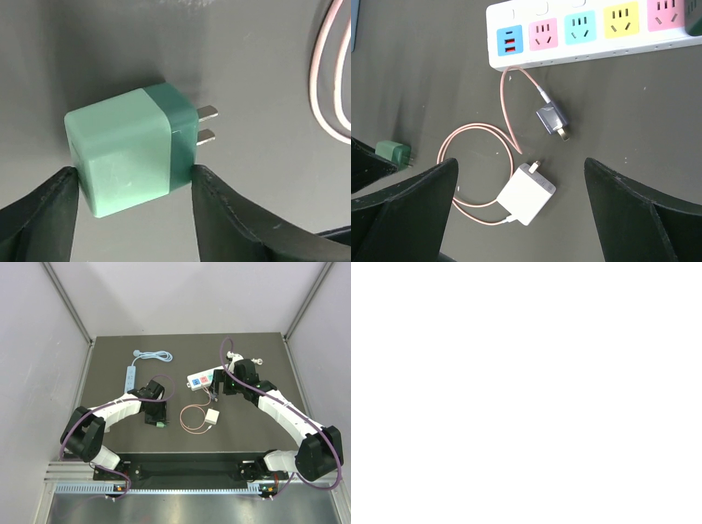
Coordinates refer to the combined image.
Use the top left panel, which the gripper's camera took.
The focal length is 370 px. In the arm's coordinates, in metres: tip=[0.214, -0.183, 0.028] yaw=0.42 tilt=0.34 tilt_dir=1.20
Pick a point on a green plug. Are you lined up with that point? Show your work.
Green plug: pixel (126, 151)
Where the gripper would land: (133, 173)
Offset right in the image: about -0.005 m
Offset up in the image: about 0.024 m
Image right, in the arm's axes = (cos(yaw), sin(yaw)) = (cos(0.42), sin(0.42)) = (0.913, 0.408)
Image up, in the arm's axes = (-sin(yaw), cos(yaw)) = (-0.408, 0.913)
Move = offset right * image right + offset up * image up = -0.005 * (0.913, 0.408) + 0.024 * (-0.408, 0.913) = (-0.014, 0.020) m
Target = tip + move = (0.214, -0.183) + (-0.014, 0.020) = (0.200, -0.163) m
Length of the move = sqrt((-0.014)^2 + 0.020^2) = 0.024 m
Lined up (within 0.02 m)? 0.024 >= 0.02, so no
